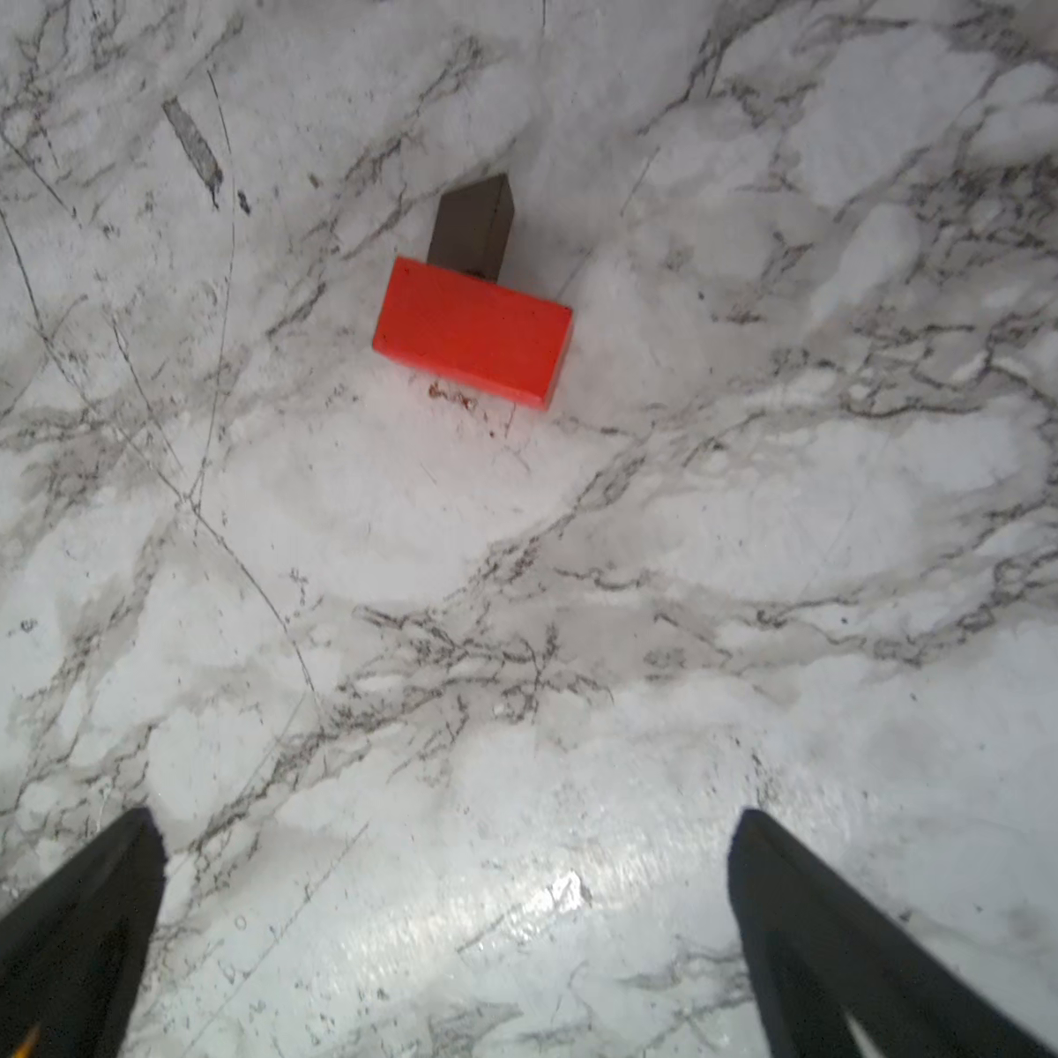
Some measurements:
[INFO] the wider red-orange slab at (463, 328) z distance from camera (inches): 7.4
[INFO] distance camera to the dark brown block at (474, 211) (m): 0.195
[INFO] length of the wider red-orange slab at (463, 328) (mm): 60
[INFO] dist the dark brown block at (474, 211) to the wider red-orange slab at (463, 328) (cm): 3.9
